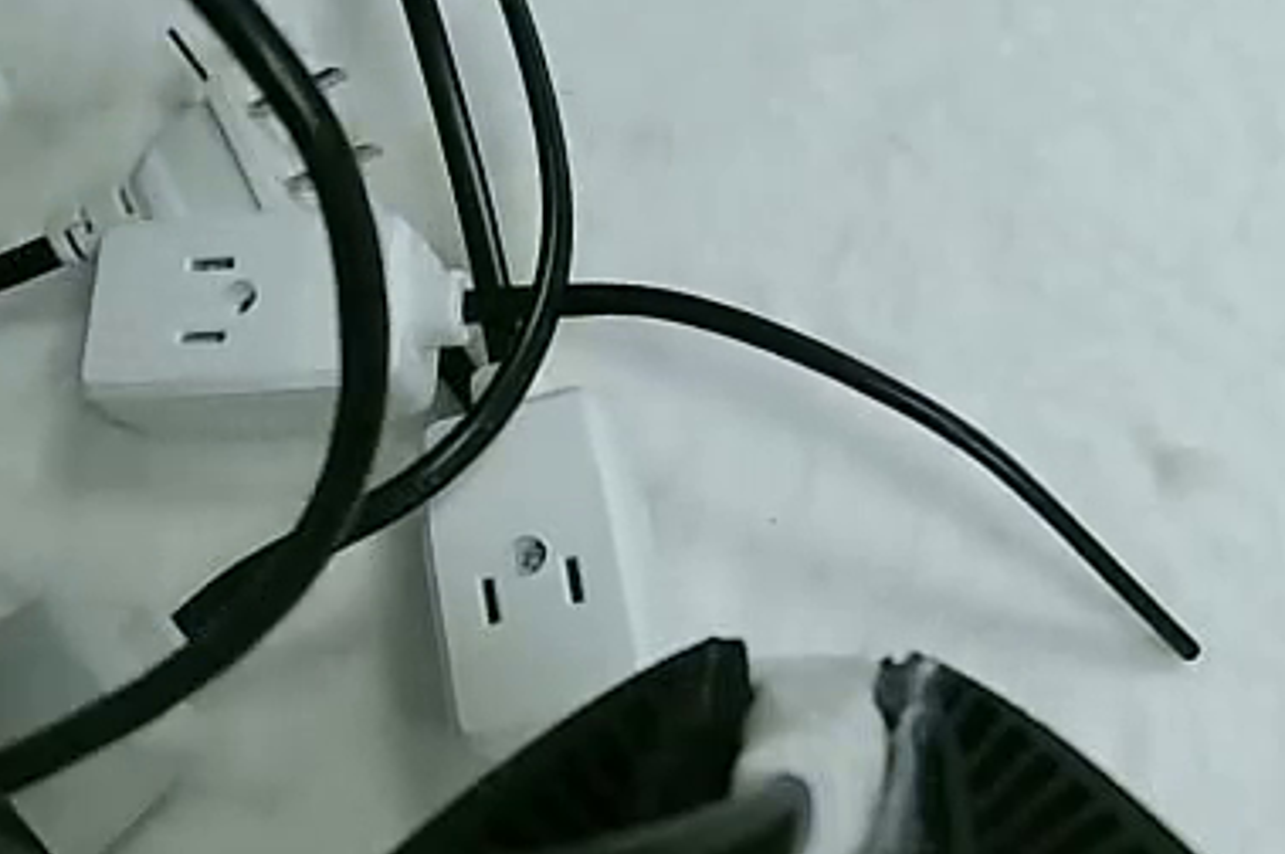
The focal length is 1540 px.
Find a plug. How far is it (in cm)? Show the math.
Pixel: (530, 567)
Edge pixels: (432, 580), (627, 549)
Apparent span = √((627 - 432)² + (580 - 549)²) = 197 px
True span ≈ 2.8 cm
Depth = focal length × true span / apparent span = 1540 × 2.8 / 197 = 21.9 cm
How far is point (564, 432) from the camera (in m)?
0.220
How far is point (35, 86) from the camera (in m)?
0.266
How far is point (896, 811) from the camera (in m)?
0.126
